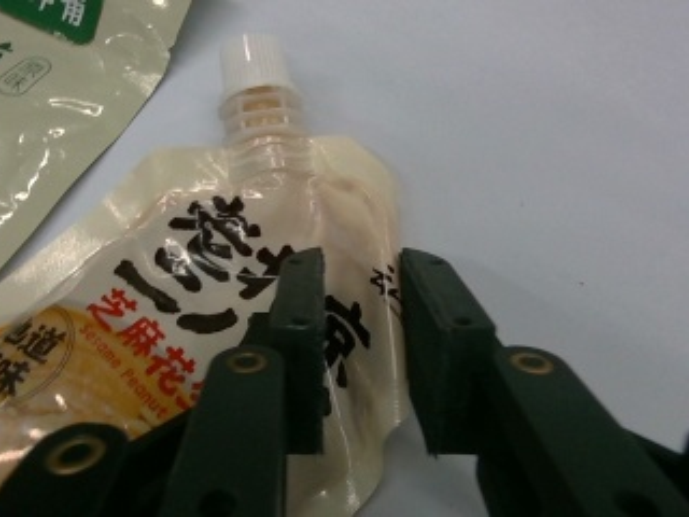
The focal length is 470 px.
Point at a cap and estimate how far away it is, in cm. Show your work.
Location: (252, 57)
Opposite edges: (223, 69), (283, 61)
Apparent size = √((283 − 223)² + (69 − 61)²) = 61 px
Actual size ≈ 1.4 cm
Depth = focal length × actual size ÷ apparent size = 470 × 1.4 ÷ 61 = 10.8 cm
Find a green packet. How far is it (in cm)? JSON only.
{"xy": [11, 82], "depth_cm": 13.7}
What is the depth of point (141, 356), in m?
0.08
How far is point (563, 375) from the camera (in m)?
0.06
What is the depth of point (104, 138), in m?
0.13
